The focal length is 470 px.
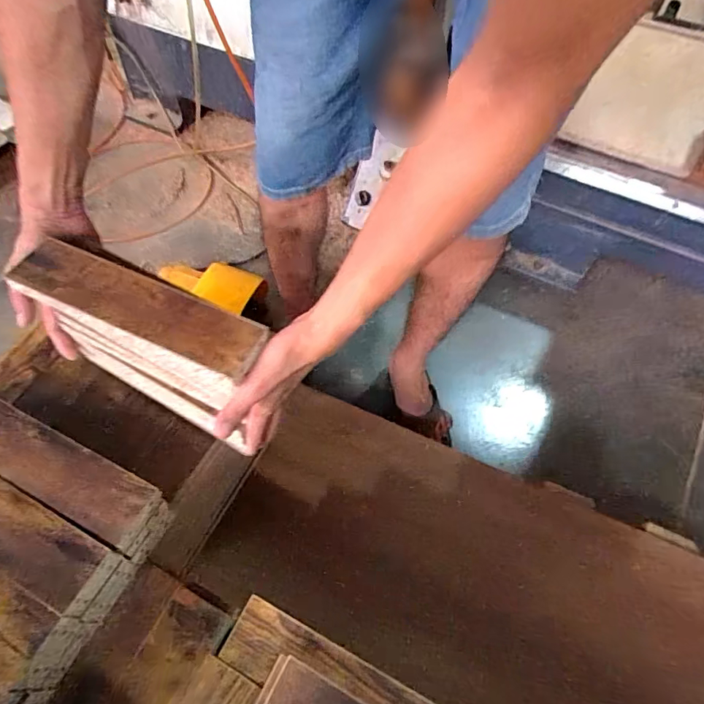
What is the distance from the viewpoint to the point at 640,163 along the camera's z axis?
0.91 m

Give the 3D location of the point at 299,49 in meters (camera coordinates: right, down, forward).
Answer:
(-0.058, -0.310, 0.511)

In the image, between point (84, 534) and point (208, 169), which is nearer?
point (84, 534)

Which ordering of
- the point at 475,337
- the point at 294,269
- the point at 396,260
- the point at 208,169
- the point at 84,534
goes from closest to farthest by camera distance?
the point at 396,260 → the point at 84,534 → the point at 294,269 → the point at 475,337 → the point at 208,169

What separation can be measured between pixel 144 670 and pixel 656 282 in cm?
117.1

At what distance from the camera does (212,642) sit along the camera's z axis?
1.388 feet

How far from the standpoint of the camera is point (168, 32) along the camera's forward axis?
1122mm

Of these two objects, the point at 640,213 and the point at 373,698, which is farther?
the point at 640,213

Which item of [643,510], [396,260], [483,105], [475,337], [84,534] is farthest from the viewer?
[475,337]

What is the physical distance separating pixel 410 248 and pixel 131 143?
4.185 ft

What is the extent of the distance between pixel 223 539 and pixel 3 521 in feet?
1.02

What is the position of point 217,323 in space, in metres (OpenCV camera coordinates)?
(-0.121, -0.024, 0.412)

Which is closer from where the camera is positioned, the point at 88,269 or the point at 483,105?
the point at 483,105

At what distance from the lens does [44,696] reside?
0.37 meters

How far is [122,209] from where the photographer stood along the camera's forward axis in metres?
1.14

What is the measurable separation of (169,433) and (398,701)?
372mm

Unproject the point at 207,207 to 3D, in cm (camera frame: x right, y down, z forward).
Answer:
(-37.3, -36.3, 120.4)

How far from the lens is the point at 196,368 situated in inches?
15.41

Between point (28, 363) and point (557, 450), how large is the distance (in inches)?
35.60

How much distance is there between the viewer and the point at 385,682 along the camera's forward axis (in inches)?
16.31

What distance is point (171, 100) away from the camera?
4.101 ft

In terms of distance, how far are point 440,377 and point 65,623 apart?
0.76 m

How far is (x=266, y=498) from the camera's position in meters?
0.72
